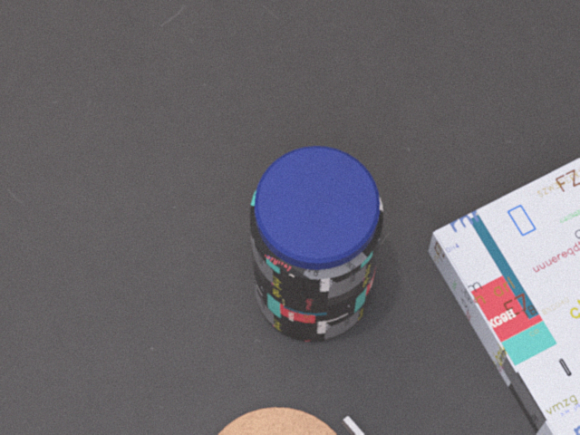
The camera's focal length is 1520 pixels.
Operator: At what distance from the camera does the jar at pixel <314, 242> appear? Tell me briefly.
Robot: 30.9 inches.
Operator: At what distance from the camera does the point at <544, 405> appear? Tell me briefly.
Robot: 34.2 inches.
Operator: At what distance from the camera does the point at <320, 318> appear? Tell me briefly.
Robot: 34.1 inches.
Operator: At what distance from the camera does the point at <525, 235> appear? Tell me briefly.
Robot: 35.6 inches.
Operator: At what distance from the camera does the point at <299, 18> appear? Tell me briefly.
Robot: 39.1 inches.
Operator: At what distance from the camera does the point at <188, 74> appear? Tell me briefly.
Robot: 38.6 inches.
Operator: Range to the point at <295, 431>? Answer in a sentence.
Robot: It's 35.2 inches away.
Operator: Compute the norm of the vector from the point at <320, 318> to the jar at pixel <314, 242>. Answer in a sentence.
Robot: I get 3.7 inches.
